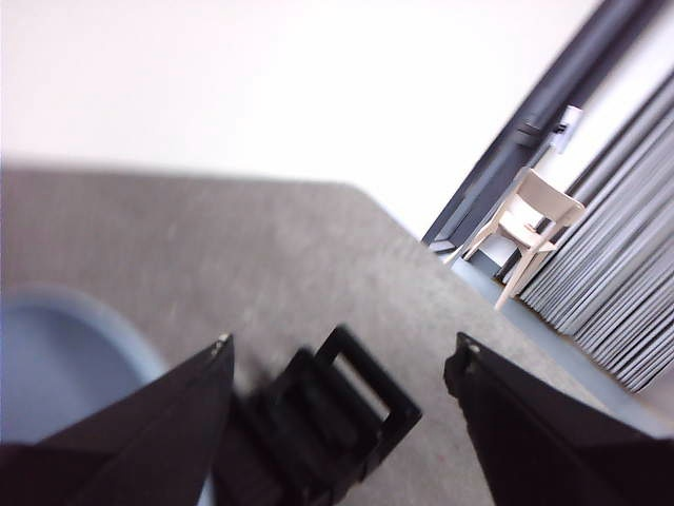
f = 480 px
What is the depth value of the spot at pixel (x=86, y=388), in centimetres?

21.9 cm

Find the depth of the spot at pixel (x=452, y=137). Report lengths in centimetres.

126.7 cm

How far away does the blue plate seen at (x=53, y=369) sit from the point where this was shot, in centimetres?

22.5 cm

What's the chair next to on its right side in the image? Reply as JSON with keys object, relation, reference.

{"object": "chair", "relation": "next to", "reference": "grey pleated curtain-like material"}

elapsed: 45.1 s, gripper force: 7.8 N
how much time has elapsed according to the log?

45.1 s

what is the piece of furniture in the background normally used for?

It's normally used for sitting on.

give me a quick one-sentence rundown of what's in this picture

A tilted close-up from a wrist camera shows dark gripper parts and a rounded pale blue item over a grey-brown surface, with a light-coloured chair and grey curtain-like folds in the background.

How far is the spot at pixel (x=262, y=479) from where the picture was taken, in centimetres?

38.6 cm

